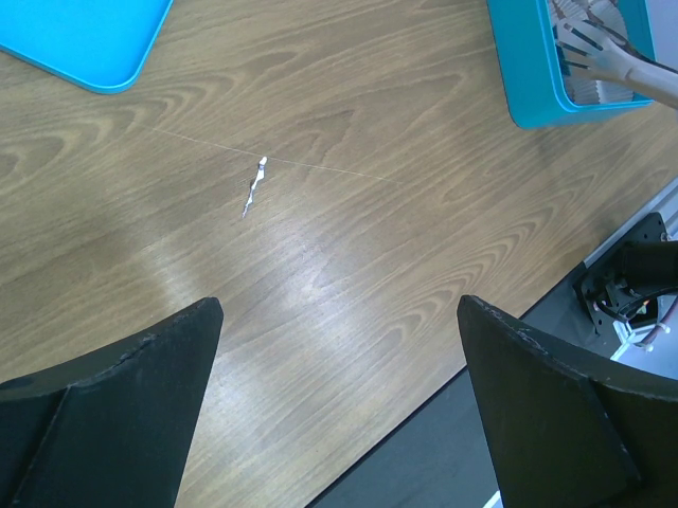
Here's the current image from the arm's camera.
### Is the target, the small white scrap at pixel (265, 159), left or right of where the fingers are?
left

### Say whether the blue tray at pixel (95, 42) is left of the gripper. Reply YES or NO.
YES

